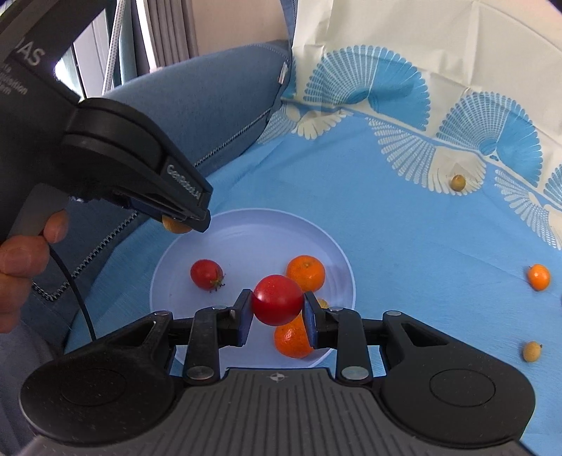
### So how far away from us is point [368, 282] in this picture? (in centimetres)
Depth: 26.2 centimetres.

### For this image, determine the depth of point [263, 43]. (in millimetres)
It's roughly 512 millimetres from the lens.

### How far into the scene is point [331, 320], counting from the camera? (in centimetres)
Its depth is about 9.6 centimetres.

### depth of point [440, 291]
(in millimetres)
247 millimetres from the camera.

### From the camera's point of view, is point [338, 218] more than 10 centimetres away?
yes

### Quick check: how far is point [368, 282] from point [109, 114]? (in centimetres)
26.1 centimetres or so.

